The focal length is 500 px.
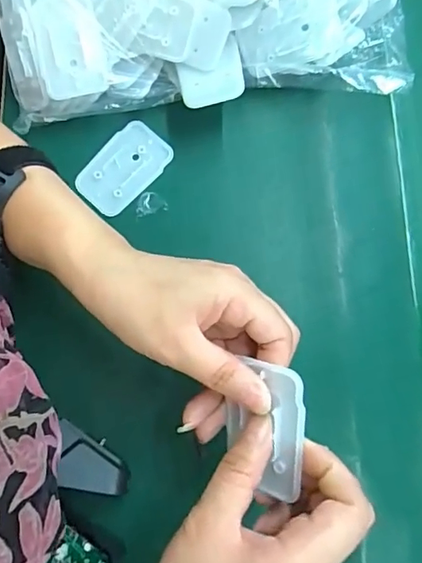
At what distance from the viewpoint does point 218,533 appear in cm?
23.5

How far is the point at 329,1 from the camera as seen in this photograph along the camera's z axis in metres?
0.312

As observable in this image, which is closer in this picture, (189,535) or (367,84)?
(189,535)

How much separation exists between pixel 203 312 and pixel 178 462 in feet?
0.453

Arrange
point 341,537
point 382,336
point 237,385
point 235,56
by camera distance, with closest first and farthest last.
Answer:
point 341,537
point 237,385
point 235,56
point 382,336

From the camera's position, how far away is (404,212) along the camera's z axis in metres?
0.348

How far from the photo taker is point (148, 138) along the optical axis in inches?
14.13

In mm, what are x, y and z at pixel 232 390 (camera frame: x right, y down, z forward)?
(10, 52, 255)

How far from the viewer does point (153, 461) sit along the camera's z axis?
1.120 ft

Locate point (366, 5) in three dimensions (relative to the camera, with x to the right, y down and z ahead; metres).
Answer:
(0.106, -0.187, 0.316)

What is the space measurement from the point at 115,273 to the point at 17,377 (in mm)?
64

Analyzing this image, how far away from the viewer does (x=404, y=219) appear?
1.145 ft

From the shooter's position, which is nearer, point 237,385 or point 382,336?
point 237,385

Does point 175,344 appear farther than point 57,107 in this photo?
No

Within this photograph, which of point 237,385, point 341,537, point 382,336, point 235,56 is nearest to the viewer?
point 341,537

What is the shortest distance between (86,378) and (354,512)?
18.1 cm

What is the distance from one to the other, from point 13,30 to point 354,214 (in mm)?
275

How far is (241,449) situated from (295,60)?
0.820 feet

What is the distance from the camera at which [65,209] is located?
275 mm

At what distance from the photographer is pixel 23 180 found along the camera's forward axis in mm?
275

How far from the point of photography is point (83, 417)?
0.338m

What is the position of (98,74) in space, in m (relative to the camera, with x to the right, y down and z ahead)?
(-0.078, -0.143, 0.326)

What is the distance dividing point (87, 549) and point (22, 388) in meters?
0.129
